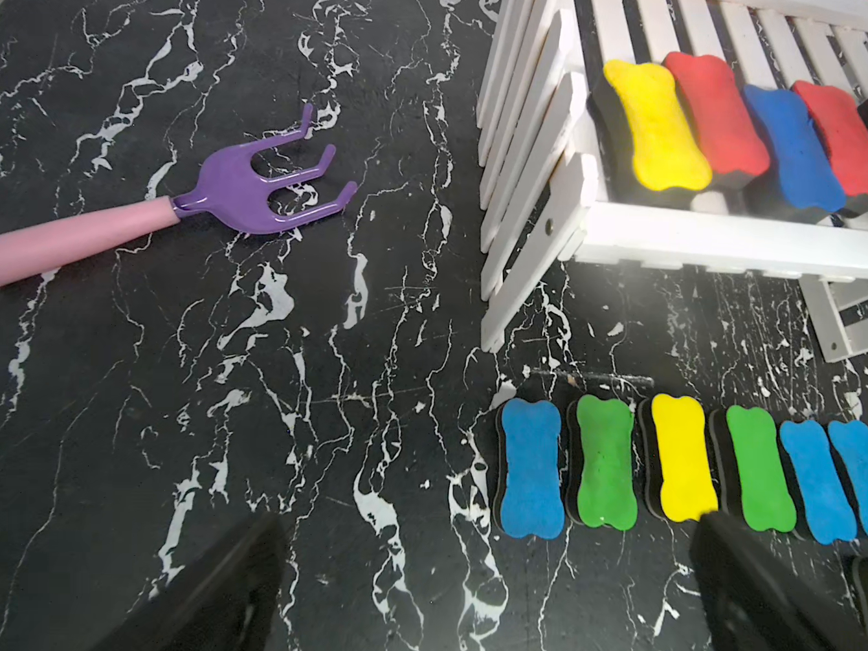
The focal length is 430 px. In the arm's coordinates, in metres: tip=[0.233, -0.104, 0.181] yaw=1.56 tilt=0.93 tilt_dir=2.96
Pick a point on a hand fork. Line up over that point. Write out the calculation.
Hand fork: at (166, 210)
Going straight down, the gripper lands at: (423, 520)
Gap right in the picture ≈ -0.173 m
Gap up in the picture ≈ 0.163 m
Picture right, in the arm's axes = (cos(yaw), sin(yaw)) = (cos(1.56), sin(1.56)) = (0.011, 1.000)
Picture up, in the arm's axes = (-sin(yaw), cos(yaw)) = (-1.000, 0.011)
Move = gap right * picture right + gap up * picture up = -0.173 * (0.011, 1.000) + 0.163 * (-1.000, 0.011) = (-0.165, -0.171) m
Target = tip + move = (0.233, -0.104) + (-0.165, -0.171) = (0.068, -0.275) m
Distance to move = sqrt((-0.165)^2 + (-0.171)^2) = 0.238 m
Lined up before the move (within 0.02 m)? 0.238 >= 0.02, so no
